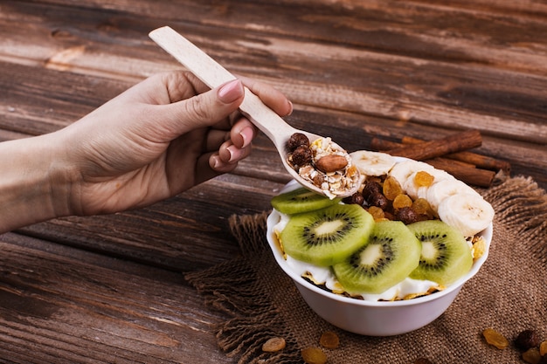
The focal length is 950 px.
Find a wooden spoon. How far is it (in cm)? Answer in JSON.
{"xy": [248, 103], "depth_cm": 62.4}
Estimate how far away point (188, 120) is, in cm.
59.4
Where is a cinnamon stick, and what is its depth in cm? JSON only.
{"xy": [445, 165], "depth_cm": 68.4}
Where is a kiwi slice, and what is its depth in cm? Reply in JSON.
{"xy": [326, 234], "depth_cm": 56.4}
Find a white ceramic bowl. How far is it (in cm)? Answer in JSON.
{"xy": [373, 309], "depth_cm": 54.2}
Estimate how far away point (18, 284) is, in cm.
62.4
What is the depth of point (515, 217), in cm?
65.9
